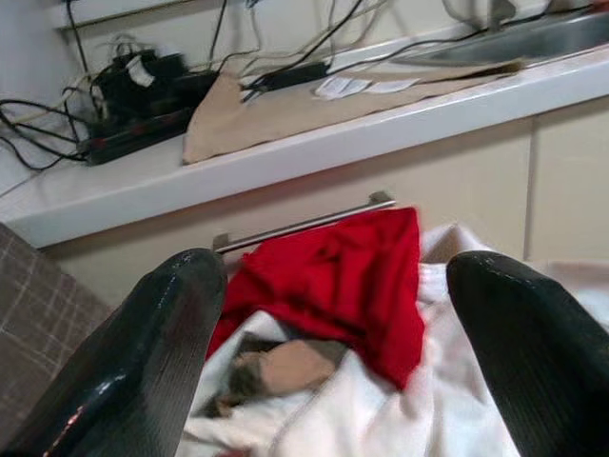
Query: What's the distance to the point at (102,314) from the camera position? (in centimetres) Round it.
Result: 36 cm.
Query: What is the distance between the camera and the point at (394,28)? (in centimetres) Round it.
Result: 84 cm.
Query: How far away does the point at (345,369) sit from the point where this was shot? (in centimetres) Round it.
Result: 26 cm.
Query: If you measured straight from the point at (377,109) to the point at (540,36) with a ruler, what would you get? (in centimetres) Round it.
Result: 62 cm.
Query: Work out how far the point at (377,109) is from the camera's viewpoint. (in centimetres) Round it.
Result: 41 cm.
